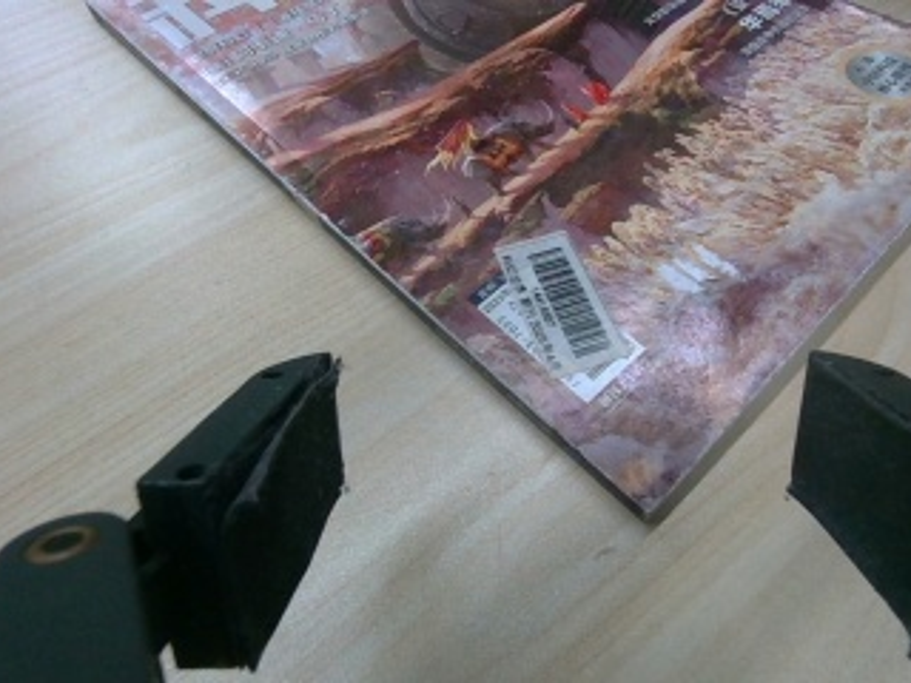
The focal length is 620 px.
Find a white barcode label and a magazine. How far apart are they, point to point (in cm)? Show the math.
White barcode label: at (576, 340), depth ≈ 15.0 cm
Magazine: at (627, 177), depth ≈ 17.2 cm
Difference across the image ≈ 4.8 cm
Depth difference = 17.2 - 15.0 = 2.2 cm
Distance = √(difference across the image² + depth difference²) = √(4.8² + 2.2²) = 5.3 cm
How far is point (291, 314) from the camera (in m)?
0.156
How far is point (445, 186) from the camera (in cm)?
17.2
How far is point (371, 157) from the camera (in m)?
0.179
